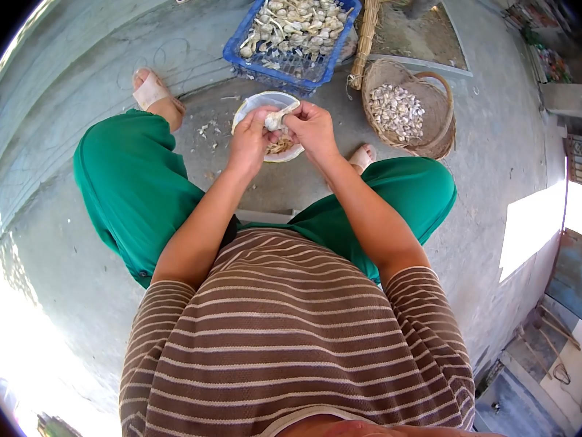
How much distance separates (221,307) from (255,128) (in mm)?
270

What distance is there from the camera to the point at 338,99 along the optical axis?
742mm

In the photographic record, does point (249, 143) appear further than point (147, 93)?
No

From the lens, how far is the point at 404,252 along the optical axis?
1.062 ft

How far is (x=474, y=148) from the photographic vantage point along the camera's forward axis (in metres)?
0.896

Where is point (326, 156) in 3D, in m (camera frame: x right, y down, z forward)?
(0.056, -0.098, 0.345)

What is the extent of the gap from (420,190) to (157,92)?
69.1 centimetres

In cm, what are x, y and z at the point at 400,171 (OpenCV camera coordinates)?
(21.3, -9.3, 39.6)

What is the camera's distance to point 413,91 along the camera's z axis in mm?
734

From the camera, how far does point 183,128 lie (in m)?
0.708

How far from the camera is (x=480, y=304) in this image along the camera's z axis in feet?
4.180

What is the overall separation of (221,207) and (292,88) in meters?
0.434

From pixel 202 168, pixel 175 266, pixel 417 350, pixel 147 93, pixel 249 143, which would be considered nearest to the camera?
pixel 417 350

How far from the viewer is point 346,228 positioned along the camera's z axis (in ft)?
1.466

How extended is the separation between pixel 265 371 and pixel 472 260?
1548mm

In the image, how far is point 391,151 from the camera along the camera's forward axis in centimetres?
81.3

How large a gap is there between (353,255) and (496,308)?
224.1cm

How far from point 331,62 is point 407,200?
0.401m

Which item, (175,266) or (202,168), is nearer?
(175,266)

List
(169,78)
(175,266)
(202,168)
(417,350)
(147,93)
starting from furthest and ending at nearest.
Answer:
(202,168)
(169,78)
(147,93)
(175,266)
(417,350)

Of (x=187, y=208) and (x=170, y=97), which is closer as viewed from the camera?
(x=187, y=208)

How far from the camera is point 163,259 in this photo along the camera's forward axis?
30.4 cm

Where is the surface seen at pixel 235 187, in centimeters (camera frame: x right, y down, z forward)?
(-8.8, -4.9, 34.9)
